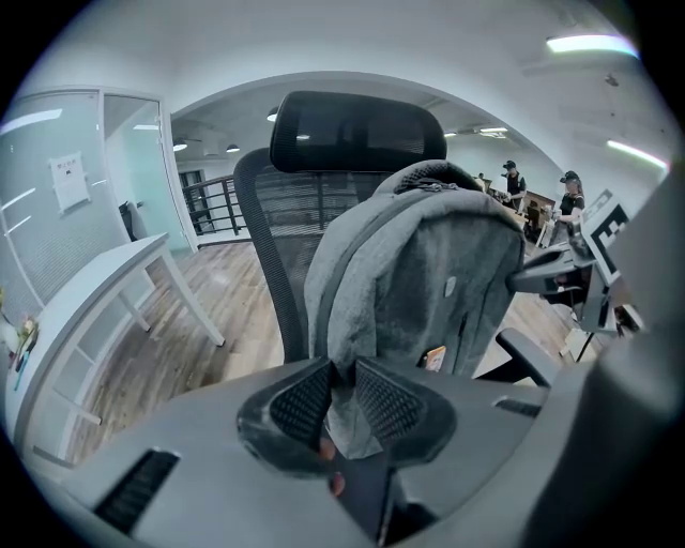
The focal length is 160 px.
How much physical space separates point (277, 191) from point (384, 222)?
26.5cm

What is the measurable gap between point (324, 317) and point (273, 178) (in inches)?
11.80

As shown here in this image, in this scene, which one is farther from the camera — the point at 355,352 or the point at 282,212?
the point at 282,212

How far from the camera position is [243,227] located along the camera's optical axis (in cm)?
232.7

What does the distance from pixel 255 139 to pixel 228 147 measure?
940 millimetres

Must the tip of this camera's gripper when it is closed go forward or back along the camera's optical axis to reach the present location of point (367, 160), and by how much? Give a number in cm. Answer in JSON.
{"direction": "forward", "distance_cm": 18.0}

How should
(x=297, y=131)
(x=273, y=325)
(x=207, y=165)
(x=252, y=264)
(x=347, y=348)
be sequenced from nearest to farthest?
(x=347, y=348) → (x=297, y=131) → (x=273, y=325) → (x=252, y=264) → (x=207, y=165)

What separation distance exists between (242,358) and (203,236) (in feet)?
8.403

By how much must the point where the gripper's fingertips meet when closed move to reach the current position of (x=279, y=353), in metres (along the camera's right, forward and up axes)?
(-0.388, 0.795, -0.431)

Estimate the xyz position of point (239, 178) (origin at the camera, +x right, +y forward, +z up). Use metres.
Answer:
(-0.200, 0.256, 0.191)

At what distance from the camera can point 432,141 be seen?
0.856 ft

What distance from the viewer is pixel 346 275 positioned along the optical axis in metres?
0.106

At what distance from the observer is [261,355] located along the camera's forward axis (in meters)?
0.880

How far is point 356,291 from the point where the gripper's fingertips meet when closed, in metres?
0.044

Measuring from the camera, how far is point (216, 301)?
120.8cm

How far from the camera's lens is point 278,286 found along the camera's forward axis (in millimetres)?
313

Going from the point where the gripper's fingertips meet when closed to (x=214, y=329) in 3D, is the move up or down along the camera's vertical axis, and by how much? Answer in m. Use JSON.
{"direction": "down", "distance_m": 0.284}

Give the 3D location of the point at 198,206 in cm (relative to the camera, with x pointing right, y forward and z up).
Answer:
(-265.0, 227.1, 129.7)

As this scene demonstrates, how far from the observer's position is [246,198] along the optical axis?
0.268m

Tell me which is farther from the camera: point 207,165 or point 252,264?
point 207,165

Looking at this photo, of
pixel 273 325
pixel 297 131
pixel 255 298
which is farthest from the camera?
pixel 255 298

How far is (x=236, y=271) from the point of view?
5.171 feet

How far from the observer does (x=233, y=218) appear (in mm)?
2057

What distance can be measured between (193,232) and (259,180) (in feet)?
8.900

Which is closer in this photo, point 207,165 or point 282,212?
point 282,212

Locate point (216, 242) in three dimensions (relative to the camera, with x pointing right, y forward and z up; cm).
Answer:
(-193.0, 211.0, 51.7)

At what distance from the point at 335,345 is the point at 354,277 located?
0.153 feet
